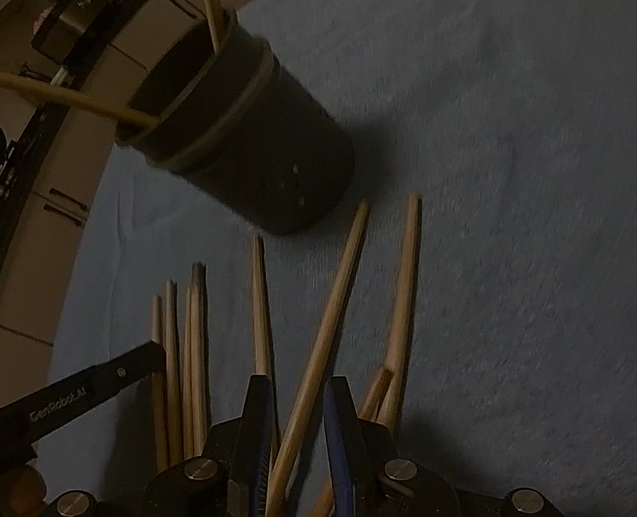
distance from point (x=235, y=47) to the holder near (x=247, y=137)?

about 3.9 cm

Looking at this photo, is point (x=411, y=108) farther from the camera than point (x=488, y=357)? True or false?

true

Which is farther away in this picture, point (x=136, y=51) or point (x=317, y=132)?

point (x=136, y=51)

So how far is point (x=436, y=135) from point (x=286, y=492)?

about 18.0 cm

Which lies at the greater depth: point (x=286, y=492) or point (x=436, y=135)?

point (x=436, y=135)

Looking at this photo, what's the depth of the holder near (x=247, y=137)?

about 17.1 cm

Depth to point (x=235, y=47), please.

about 15.0 cm

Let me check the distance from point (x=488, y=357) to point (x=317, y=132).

about 12.7 cm

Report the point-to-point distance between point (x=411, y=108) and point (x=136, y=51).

about 156.2 cm

